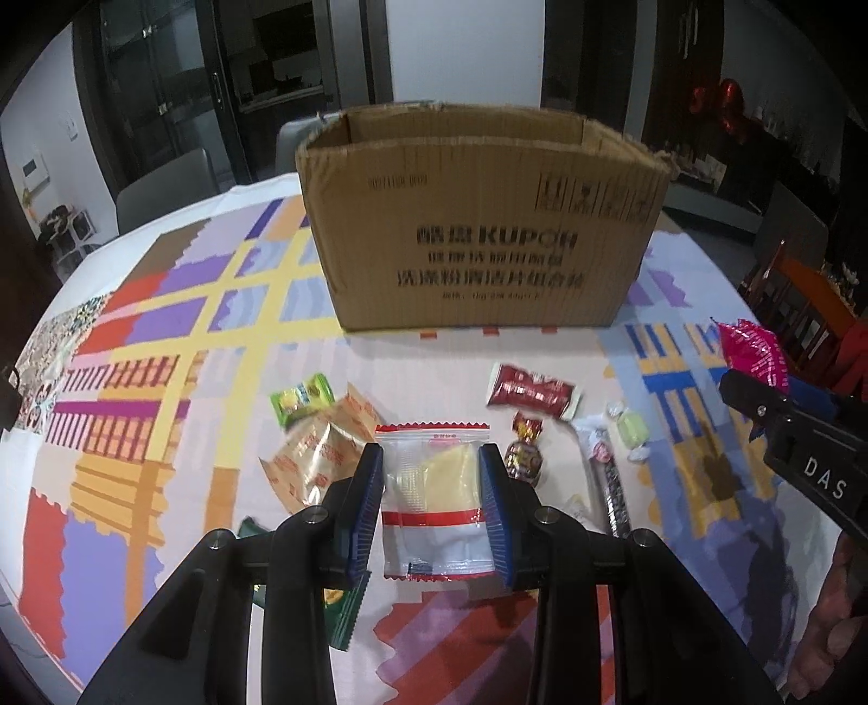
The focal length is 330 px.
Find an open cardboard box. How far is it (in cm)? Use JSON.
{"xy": [482, 227], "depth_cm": 18.8}
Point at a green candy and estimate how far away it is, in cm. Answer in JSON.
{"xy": [300, 399], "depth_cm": 21.8}
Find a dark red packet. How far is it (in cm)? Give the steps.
Location: (535, 390)
Edge pixels: (488, 383), (580, 400)
Size in the image = √((580 − 488)² + (400 − 383)²) = 94 px
Physical size ≈ 6.5 cm
Depth = focal length × physical size ÷ size in the image = 330 × 6.5 ÷ 94 = 22.8 cm
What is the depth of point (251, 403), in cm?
23.3
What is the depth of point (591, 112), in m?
2.161
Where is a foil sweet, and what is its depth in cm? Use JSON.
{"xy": [524, 453], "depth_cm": 18.5}
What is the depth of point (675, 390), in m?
0.222
